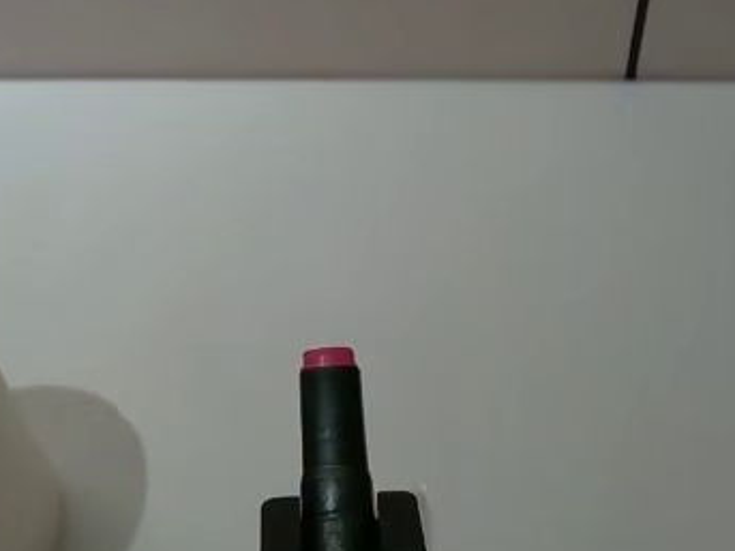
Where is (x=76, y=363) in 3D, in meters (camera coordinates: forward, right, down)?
(0.373, -0.131, 0.040)

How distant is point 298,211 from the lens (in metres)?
0.42

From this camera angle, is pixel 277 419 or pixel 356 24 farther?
pixel 356 24

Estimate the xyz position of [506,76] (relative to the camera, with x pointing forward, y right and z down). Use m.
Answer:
(0.470, 0.077, -0.111)

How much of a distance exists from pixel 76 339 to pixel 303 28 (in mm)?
207

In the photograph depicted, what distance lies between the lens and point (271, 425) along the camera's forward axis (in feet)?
1.16

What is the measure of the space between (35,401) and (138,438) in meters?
0.05

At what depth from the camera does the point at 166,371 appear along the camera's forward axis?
369 millimetres

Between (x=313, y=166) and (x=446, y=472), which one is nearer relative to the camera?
(x=446, y=472)

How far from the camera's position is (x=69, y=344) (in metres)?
0.38

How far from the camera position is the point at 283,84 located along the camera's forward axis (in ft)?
1.53

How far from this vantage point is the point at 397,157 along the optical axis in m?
0.44

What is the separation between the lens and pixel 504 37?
45.3 centimetres

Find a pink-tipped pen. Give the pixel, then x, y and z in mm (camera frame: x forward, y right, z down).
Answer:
(333,442), at (181, -8, 36)

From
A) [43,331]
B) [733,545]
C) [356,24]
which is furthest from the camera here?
[356,24]

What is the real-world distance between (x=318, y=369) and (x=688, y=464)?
22.1 centimetres

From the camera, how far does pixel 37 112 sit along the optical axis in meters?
0.47

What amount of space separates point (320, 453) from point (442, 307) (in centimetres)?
21.7
